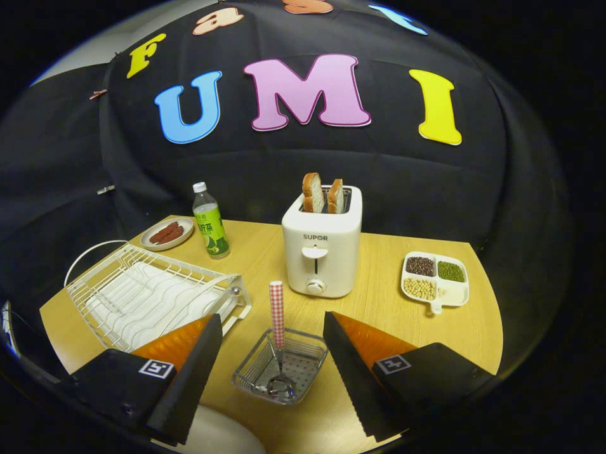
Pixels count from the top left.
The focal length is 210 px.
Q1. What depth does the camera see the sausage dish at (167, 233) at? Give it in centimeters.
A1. 56.9 centimeters.

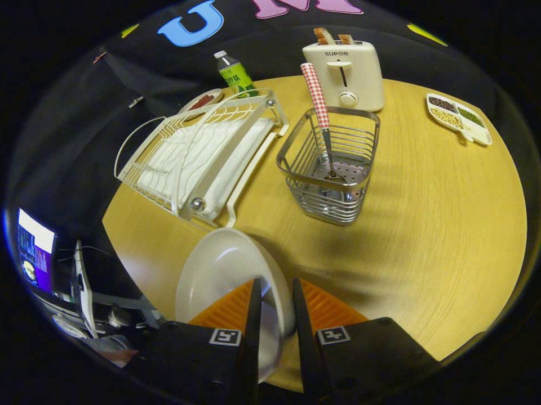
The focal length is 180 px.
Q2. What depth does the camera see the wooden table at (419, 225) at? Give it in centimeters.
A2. 15.7 centimeters.

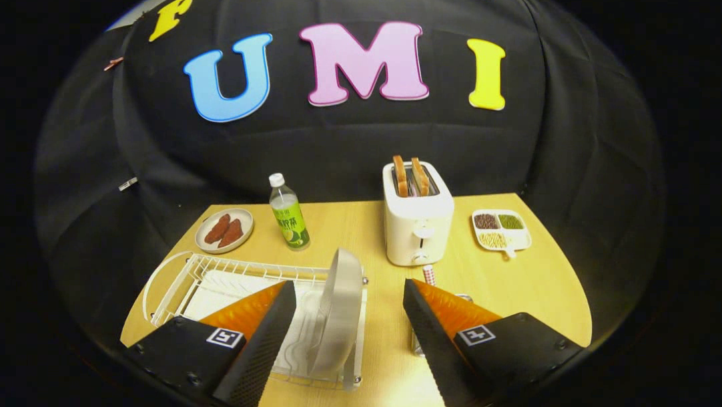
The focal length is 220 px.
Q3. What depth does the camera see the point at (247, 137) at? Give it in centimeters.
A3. 57.1 centimeters.

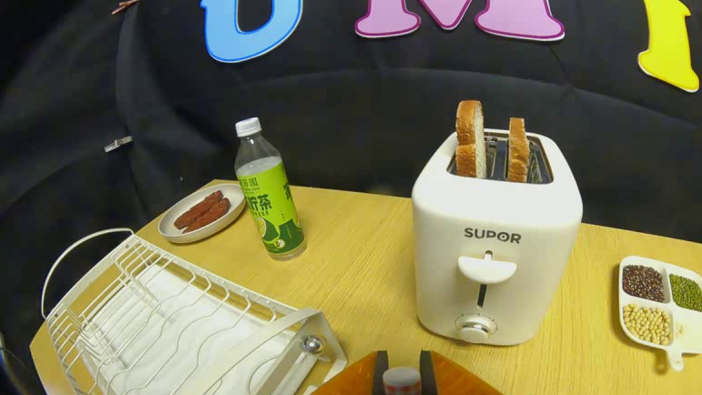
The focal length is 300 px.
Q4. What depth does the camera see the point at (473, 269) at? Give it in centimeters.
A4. 16.0 centimeters.

